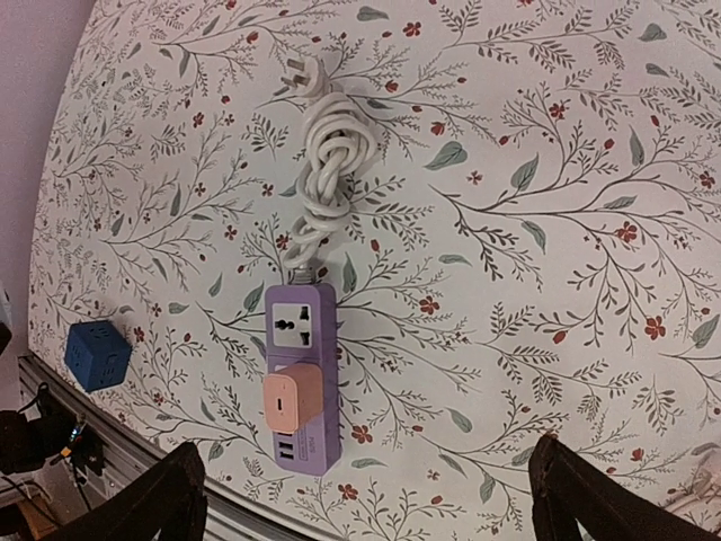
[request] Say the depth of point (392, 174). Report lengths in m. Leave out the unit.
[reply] 0.297
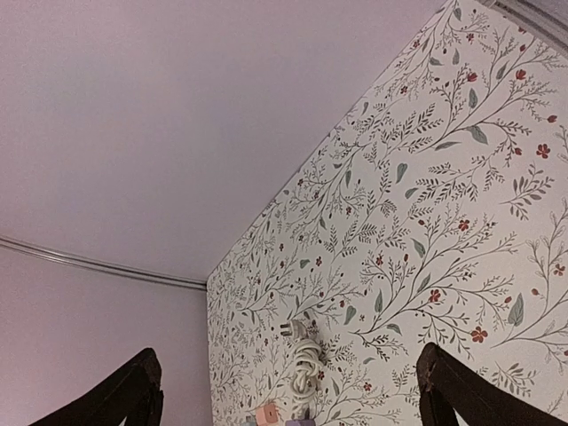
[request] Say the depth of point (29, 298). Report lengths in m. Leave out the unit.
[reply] 0.697
